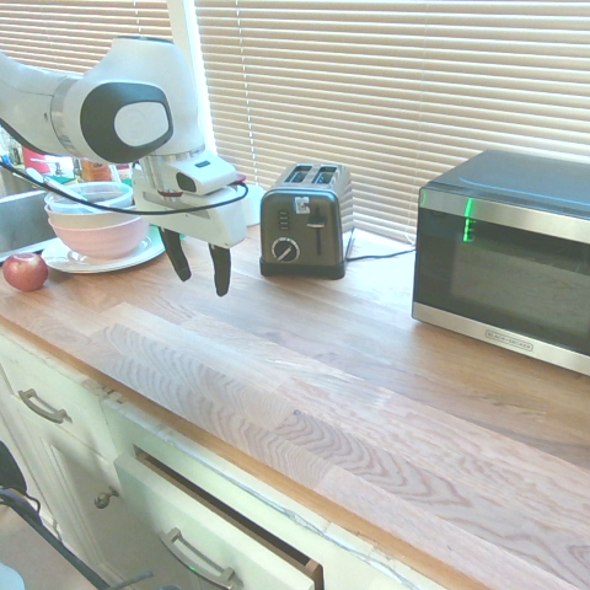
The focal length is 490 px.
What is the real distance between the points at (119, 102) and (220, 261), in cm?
24.8
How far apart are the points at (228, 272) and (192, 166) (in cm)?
16.6
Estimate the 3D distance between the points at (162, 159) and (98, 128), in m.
0.11
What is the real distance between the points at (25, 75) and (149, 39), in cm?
13.9
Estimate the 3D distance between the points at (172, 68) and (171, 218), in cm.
20.5
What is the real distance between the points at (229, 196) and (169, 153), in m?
0.09
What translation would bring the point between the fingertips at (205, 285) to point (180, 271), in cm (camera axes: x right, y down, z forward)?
-4.1, -2.3, 0.0
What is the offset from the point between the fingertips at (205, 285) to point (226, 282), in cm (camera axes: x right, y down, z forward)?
4.2, -0.5, -3.3
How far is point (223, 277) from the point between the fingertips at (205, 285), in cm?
6.2
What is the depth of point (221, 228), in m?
0.64
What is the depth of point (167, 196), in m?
0.65
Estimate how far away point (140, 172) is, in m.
0.70
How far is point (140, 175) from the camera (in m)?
0.69
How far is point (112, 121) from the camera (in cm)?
50.8
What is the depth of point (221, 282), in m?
0.72
